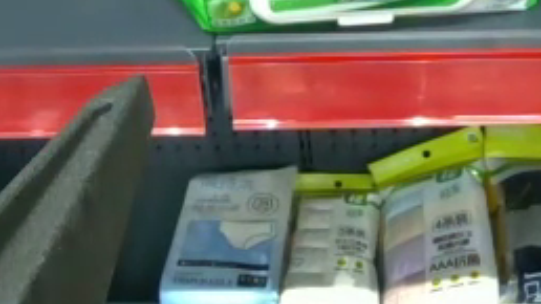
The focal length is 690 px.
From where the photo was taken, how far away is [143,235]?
0.816 m

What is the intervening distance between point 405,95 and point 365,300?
38.0cm

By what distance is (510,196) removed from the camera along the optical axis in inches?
26.53

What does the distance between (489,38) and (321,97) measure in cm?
8.9

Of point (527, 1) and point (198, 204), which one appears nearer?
point (527, 1)

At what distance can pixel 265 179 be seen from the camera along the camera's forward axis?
0.789 m

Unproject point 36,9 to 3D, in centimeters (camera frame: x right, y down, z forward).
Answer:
(-13.3, -8.3, 41.6)

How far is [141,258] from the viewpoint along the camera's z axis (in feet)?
2.637

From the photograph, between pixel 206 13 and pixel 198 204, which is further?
pixel 198 204

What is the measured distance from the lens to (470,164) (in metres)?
0.714

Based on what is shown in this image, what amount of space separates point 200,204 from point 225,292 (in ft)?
0.363

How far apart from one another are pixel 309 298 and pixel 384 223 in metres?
0.118

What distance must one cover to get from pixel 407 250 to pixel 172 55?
1.341ft

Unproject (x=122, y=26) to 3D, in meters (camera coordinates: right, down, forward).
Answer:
(-0.080, -0.070, 0.391)

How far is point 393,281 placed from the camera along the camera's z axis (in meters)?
0.686

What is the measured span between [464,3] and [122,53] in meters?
0.178

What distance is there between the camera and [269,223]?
0.745 m

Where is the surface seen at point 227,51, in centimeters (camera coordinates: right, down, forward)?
(-2.0, -5.1, 35.1)

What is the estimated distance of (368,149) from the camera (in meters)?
0.804

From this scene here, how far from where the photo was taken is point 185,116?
369mm
